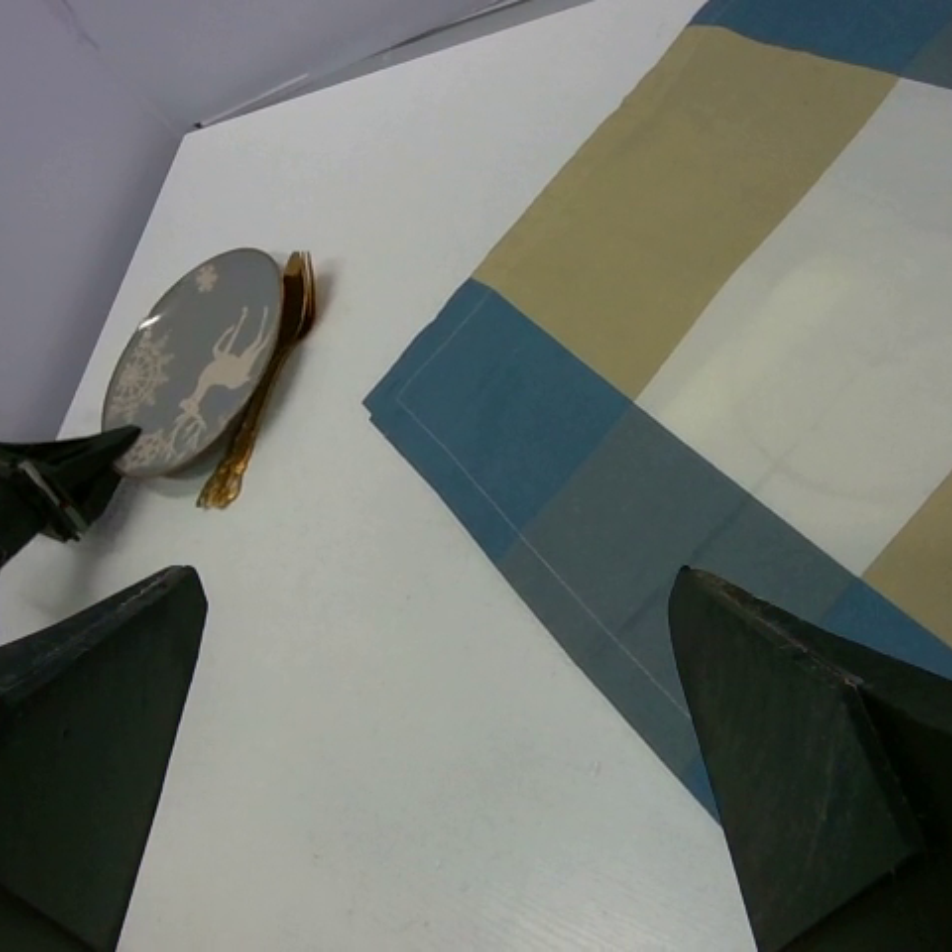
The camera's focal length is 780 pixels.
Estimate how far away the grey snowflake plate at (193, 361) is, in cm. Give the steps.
Real size ≈ 21.4 cm
Edge pixels: (121, 472), (266, 254)
Apparent size = √((266 - 121)² + (472 - 254)²) = 262 px
Depth = focal length · real size / apparent size = 780 · 21.4 / 262 = 63.7 cm
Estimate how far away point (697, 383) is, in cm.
37.8
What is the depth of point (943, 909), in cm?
6.8
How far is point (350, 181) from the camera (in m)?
0.632
